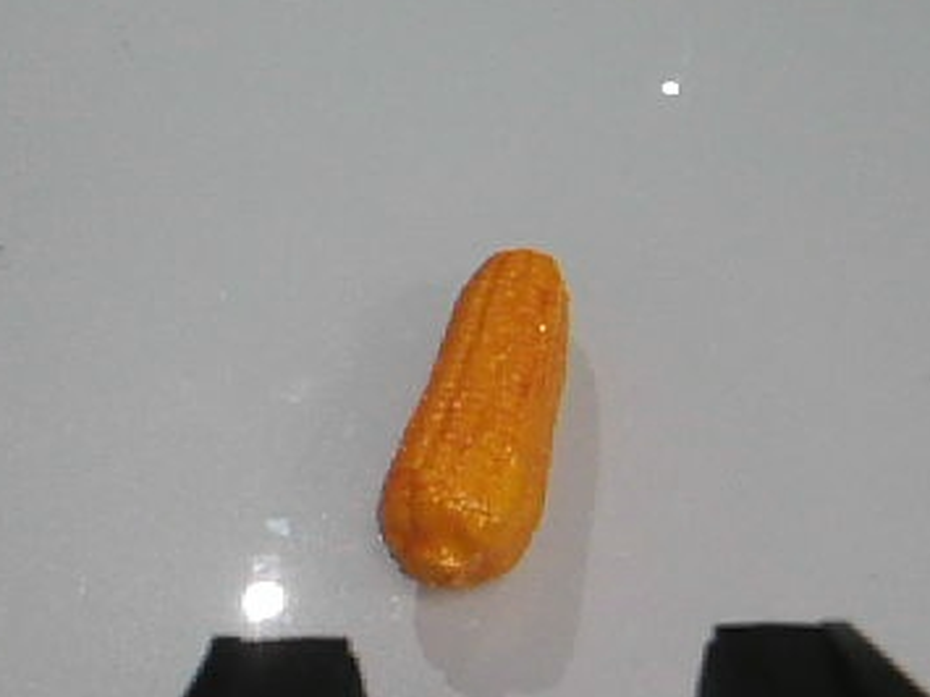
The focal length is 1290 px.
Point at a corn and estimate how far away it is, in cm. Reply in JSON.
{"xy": [472, 459], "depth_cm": 37.1}
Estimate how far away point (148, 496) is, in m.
0.42
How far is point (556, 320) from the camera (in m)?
0.42
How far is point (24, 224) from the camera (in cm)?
50.5
